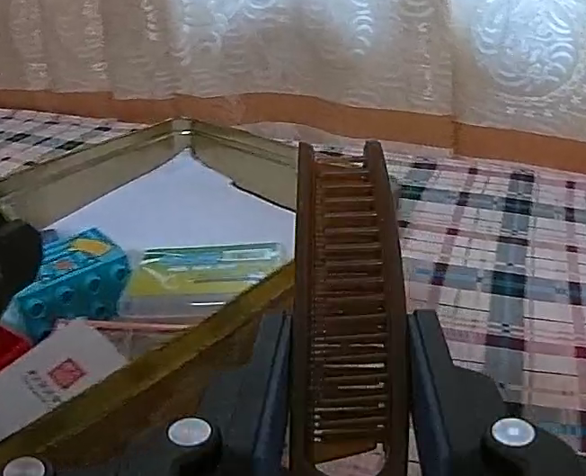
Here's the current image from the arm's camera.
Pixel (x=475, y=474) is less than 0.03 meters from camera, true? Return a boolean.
False
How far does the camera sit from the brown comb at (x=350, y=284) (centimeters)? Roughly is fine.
12 centimeters
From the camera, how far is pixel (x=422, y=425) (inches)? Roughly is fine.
4 inches
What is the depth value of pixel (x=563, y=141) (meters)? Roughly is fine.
0.43 meters
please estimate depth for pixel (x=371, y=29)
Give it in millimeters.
445 millimeters
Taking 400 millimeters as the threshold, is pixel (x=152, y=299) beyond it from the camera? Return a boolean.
False
